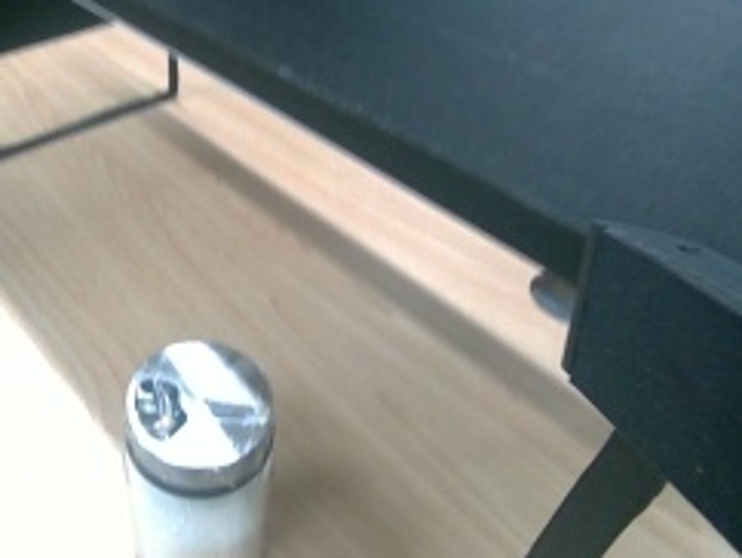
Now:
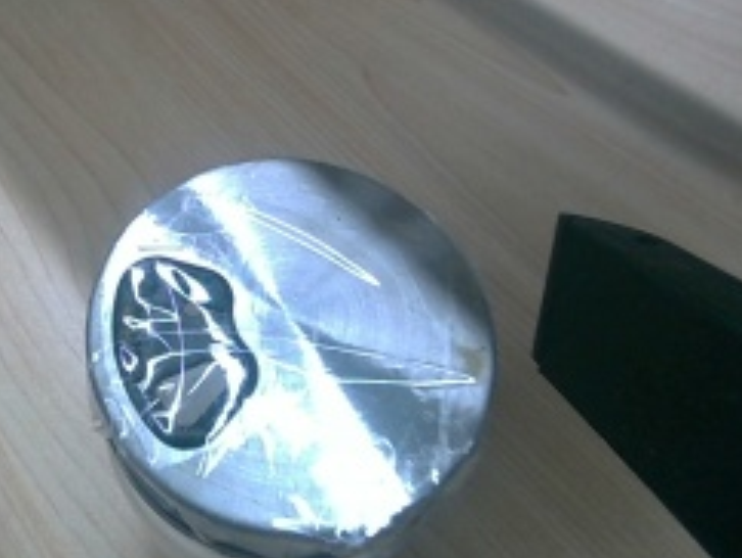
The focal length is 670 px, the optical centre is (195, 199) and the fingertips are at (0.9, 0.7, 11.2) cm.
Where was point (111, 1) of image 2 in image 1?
[117, 244]
